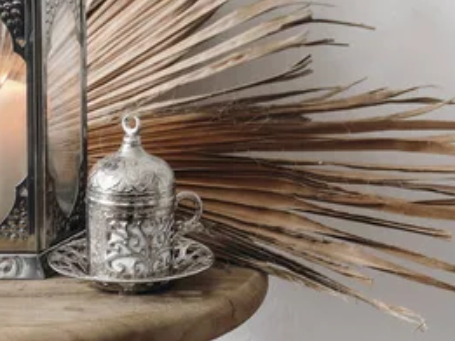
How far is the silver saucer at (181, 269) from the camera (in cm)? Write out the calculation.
Endpoints: (46, 262), (214, 265)
Real size ≈ 14.2 cm
Size in the image = √((214 - 46)² + (265 - 262)²) = 168 px
Focal length ≈ 1320 px
Depth = focal length · real size / size in the image = 1320 · 14.2 / 168 = 111.6 cm
